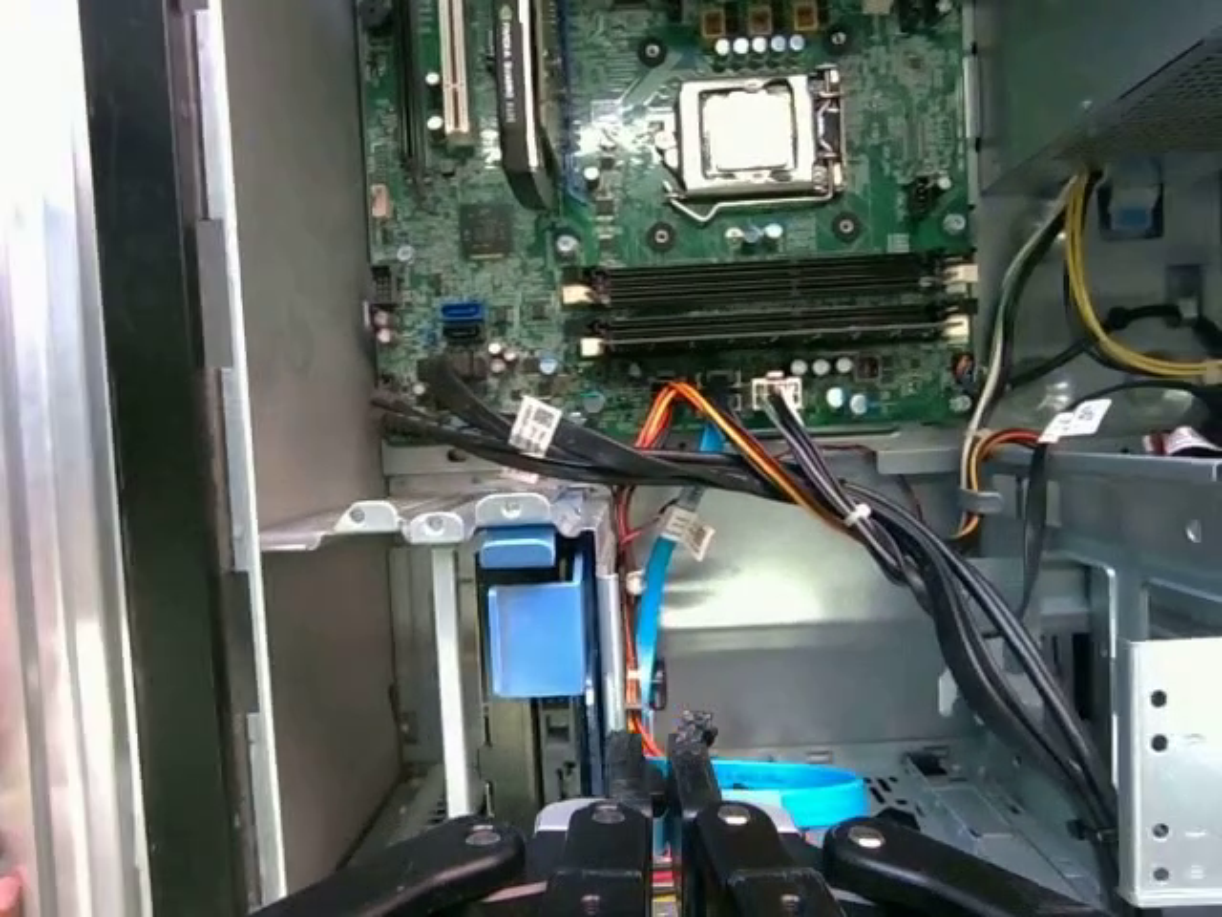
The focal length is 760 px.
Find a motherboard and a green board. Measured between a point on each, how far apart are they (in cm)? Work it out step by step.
Motherboard: at (631, 195), depth: about 30.7 cm
Green board: at (434, 243), depth: about 30.9 cm
Difference across the image: about 8.3 cm
Depth difference = 30.9 - 30.7 = 0.2 cm
Distance = sqrt(difference across the image^2 + depth difference^2) = sqrt(8.3^2 + 0.2^2) = 8.3 cm
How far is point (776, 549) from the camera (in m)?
0.330
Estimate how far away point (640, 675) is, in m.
0.259
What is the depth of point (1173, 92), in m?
0.219
